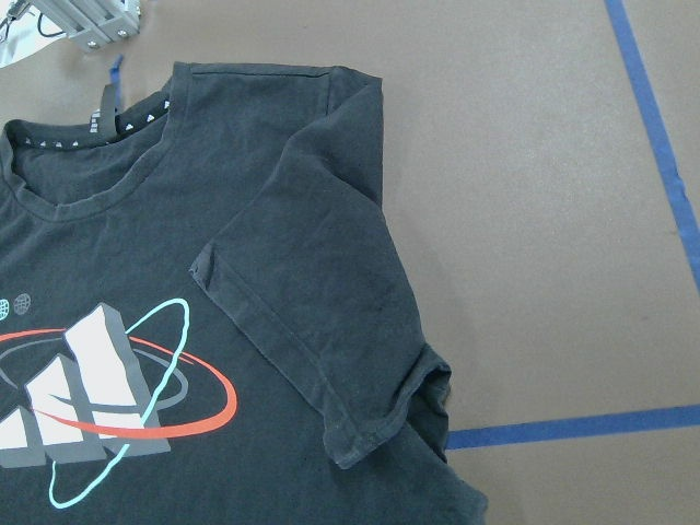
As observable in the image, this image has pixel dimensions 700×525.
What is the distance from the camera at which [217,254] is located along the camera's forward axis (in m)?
0.36

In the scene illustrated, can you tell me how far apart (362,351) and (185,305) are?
14.5cm

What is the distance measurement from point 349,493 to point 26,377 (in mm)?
271

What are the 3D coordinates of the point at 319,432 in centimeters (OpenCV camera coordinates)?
(-1.9, 10.5, 30.8)

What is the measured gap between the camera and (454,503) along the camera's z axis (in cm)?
27.0

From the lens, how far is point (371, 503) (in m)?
0.29

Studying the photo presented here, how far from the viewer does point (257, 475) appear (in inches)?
12.25

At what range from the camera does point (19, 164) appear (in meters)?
0.46

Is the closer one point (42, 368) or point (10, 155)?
point (42, 368)

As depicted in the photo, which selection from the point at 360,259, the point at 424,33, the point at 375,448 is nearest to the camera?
the point at 375,448

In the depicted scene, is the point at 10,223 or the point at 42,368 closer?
the point at 42,368

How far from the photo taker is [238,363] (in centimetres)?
33.8

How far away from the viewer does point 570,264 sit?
0.29m

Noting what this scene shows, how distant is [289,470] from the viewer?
306 mm

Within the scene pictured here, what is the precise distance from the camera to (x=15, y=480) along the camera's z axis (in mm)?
364

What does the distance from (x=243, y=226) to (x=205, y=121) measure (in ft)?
0.34

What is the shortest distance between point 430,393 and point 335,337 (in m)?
0.07

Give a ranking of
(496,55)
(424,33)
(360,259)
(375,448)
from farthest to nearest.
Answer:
(424,33) → (496,55) → (360,259) → (375,448)

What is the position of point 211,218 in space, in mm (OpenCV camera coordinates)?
(-104, -32, 378)

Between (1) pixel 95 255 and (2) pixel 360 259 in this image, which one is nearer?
(2) pixel 360 259

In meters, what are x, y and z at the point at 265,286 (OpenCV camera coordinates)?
(-0.058, 0.017, 0.342)

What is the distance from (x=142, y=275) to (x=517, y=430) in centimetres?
28.2

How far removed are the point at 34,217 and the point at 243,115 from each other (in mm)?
204
